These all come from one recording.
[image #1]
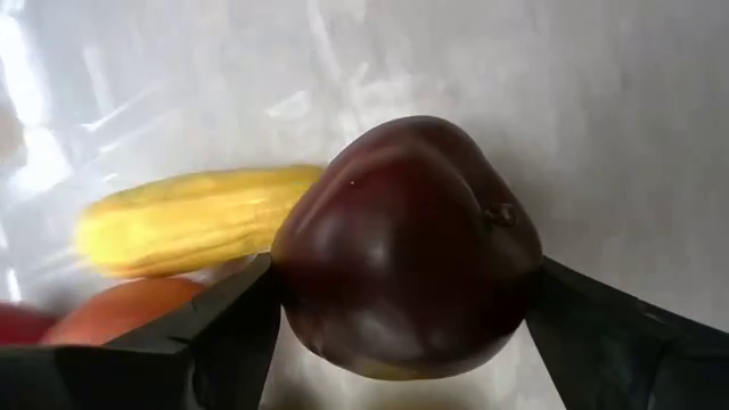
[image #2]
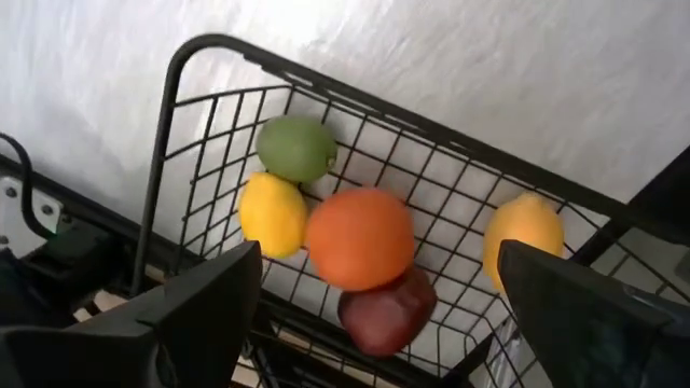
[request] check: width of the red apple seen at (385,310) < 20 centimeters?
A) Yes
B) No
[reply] A
